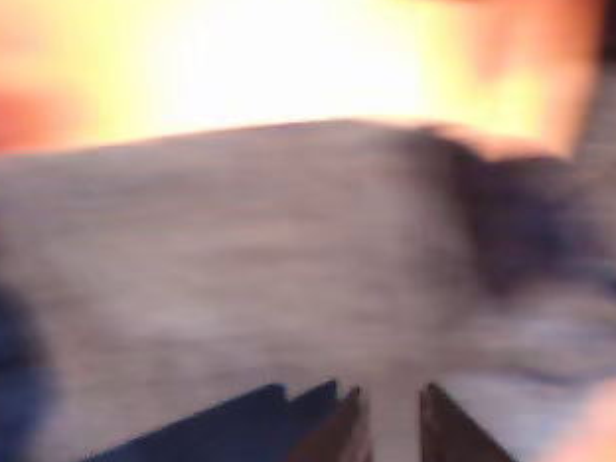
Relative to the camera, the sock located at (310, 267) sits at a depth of 6.7 inches.
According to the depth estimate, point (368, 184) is 6.8 inches from the camera.
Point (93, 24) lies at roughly 6.7 inches from the camera.
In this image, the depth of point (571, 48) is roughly 7.3 inches.
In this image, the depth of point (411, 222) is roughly 6.8 inches.
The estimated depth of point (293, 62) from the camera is 6.9 inches.
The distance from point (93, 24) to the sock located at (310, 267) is 2.4 inches.
